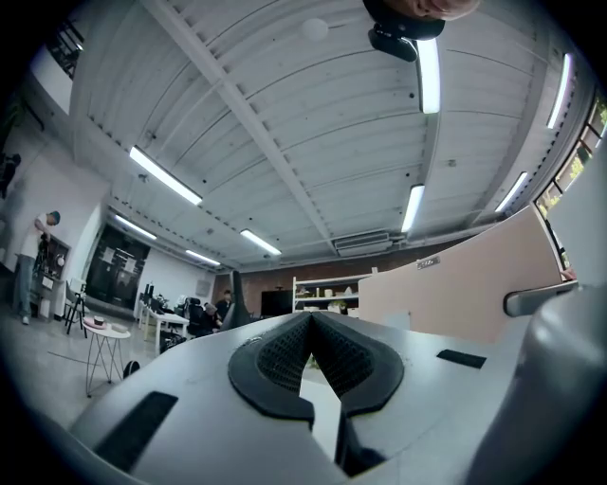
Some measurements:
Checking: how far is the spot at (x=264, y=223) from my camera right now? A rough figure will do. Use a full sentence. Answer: In camera coordinates, the spot at (x=264, y=223) has a depth of 3.1 metres.
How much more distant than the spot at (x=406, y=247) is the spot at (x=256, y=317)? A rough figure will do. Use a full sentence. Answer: The extra depth of the spot at (x=256, y=317) over the spot at (x=406, y=247) is 0.8 metres.
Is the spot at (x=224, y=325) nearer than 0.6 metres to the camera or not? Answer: Yes
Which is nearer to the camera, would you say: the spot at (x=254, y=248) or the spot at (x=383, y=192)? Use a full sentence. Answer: For the spot at (x=254, y=248) versus the spot at (x=383, y=192), closer to the camera is the spot at (x=383, y=192).
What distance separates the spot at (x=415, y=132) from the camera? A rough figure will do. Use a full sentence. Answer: The spot at (x=415, y=132) has a depth from the camera of 1.3 metres.
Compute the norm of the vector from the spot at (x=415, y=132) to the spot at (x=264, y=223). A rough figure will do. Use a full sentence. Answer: The spot at (x=415, y=132) and the spot at (x=264, y=223) sit about 3.1 metres from each other.
